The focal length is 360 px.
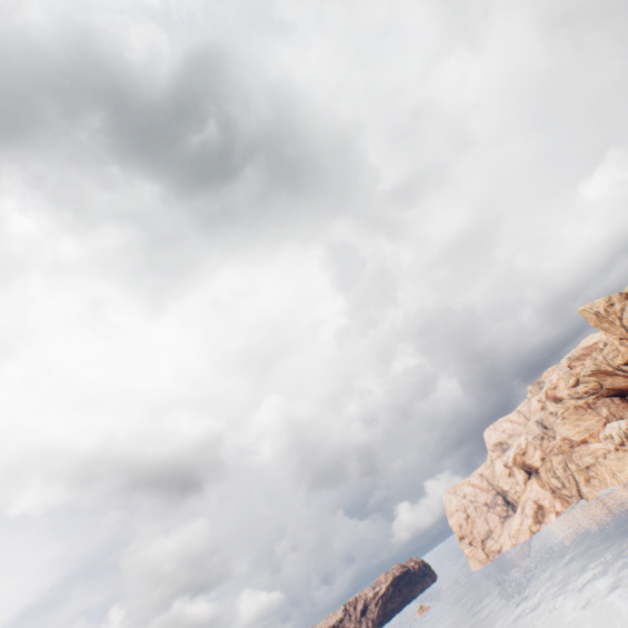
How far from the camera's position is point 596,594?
199ft

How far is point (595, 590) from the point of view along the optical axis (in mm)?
61812

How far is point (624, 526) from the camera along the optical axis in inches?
3121

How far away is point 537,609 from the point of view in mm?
70785

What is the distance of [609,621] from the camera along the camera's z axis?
167 ft

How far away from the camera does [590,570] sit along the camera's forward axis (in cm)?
7025

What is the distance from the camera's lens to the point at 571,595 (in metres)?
66.3
